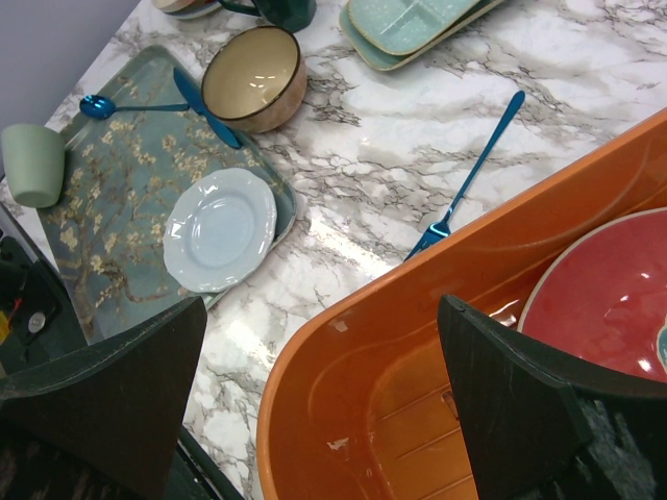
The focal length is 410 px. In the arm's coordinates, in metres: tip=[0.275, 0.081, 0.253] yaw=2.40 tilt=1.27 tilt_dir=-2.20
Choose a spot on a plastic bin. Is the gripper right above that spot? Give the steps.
Plastic bin: pixel (360, 424)
Where the gripper would land: (420, 365)
Offset right in the image ≈ -0.046 m
Offset up in the image ≈ -0.045 m
Image right, in the arm's axes = (cos(yaw), sin(yaw)) = (cos(2.40), sin(2.40)) = (-0.737, 0.675)
Image up, in the arm's axes = (-sin(yaw), cos(yaw)) = (-0.675, -0.737)
Move = offset right · image right + offset up · image up = -0.046 · (-0.737, 0.675) + (-0.045) · (-0.675, -0.737) = (0.064, 0.002) m
Target = tip + move = (0.275, 0.081) + (0.064, 0.002) = (0.339, 0.083) m
Length of the move = √(0.064² + 0.002²) = 0.064 m
Lined up (within 0.02 m)? 0.064 ≥ 0.02, so no
